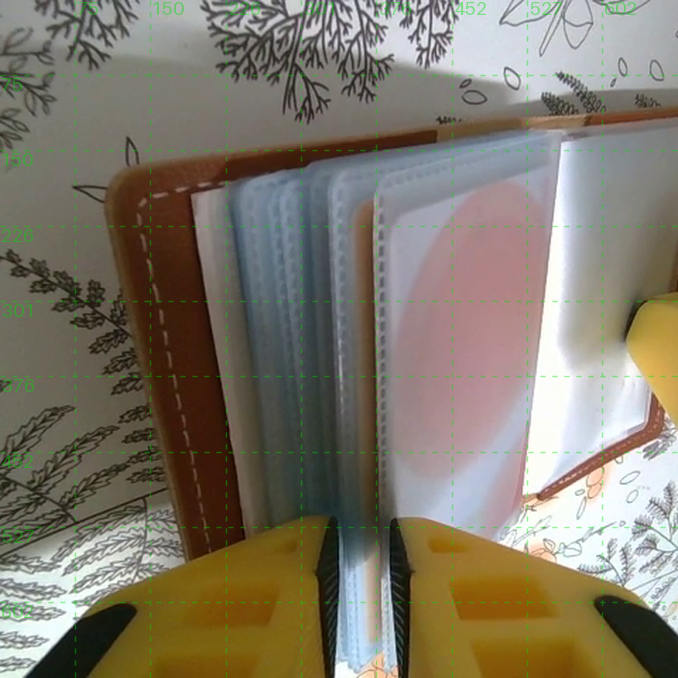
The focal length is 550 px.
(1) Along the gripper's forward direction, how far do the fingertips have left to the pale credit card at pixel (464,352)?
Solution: 18 millimetres
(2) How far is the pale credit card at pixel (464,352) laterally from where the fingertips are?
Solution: right 17 millimetres
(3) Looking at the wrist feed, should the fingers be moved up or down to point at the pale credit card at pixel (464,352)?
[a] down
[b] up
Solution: [b]
